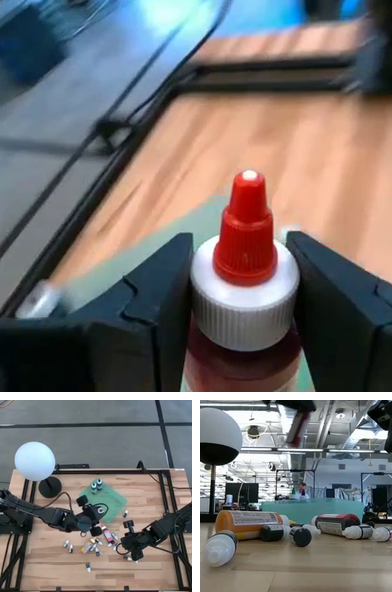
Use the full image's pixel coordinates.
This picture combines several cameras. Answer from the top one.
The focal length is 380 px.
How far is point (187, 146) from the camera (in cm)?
57.2
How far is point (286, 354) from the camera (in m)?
0.091
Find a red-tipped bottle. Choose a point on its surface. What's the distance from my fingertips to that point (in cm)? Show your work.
Where the fingertips would meet: pixel (243, 251), depth ≈ 11.0 cm
Red-tipped bottle: pixel (244, 252), depth ≈ 8.4 cm
Forward = object depth - fingertip depth = 8.4 - 11.0 = -2.6 cm
Right of the fingertips ≈ -0.2 cm
Down from the fingertips ≈ -0.4 cm
Straight-line distance = √(forward² + right² + down²) = √((-2.6)² + (-0.2)² + (-0.4)²) = 2.6 cm
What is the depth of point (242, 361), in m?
0.089
